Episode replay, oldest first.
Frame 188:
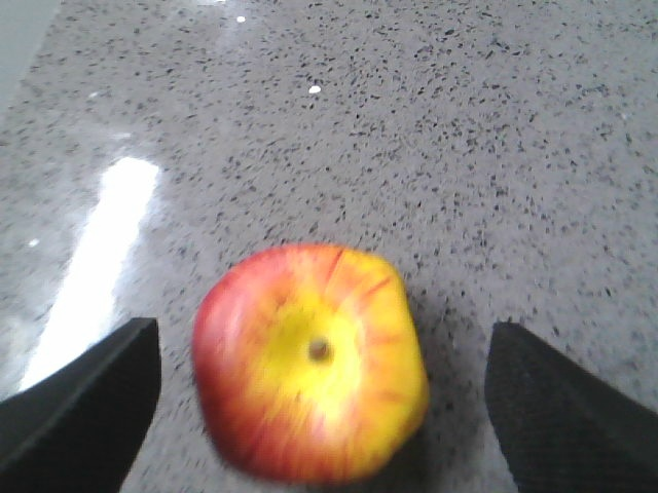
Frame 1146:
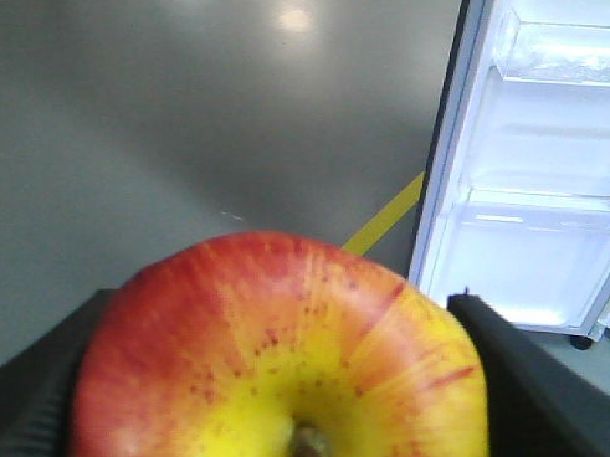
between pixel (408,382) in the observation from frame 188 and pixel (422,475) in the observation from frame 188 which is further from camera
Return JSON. {"result": "pixel (422,475) in the observation from frame 188"}
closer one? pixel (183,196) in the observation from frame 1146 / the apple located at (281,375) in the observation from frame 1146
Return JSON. {"result": "apple located at (281,375) in the observation from frame 1146"}
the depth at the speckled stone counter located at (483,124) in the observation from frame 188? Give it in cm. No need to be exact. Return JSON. {"result_cm": 23}
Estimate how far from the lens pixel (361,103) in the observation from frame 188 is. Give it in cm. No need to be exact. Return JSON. {"result_cm": 23}
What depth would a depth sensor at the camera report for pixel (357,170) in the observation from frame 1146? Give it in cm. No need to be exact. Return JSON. {"result_cm": 176}
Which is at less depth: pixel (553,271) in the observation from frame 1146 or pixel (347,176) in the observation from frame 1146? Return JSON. {"result": "pixel (553,271) in the observation from frame 1146"}
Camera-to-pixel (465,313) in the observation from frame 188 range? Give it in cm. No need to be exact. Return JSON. {"result_cm": 20}
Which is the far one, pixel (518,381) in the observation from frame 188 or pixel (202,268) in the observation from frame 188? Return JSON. {"result": "pixel (202,268) in the observation from frame 188"}
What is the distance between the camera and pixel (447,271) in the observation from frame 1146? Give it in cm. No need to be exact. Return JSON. {"result_cm": 120}
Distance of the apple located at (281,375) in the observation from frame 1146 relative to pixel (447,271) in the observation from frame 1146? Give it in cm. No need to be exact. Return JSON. {"result_cm": 115}
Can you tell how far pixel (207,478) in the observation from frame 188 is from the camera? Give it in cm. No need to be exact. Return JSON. {"result_cm": 19}
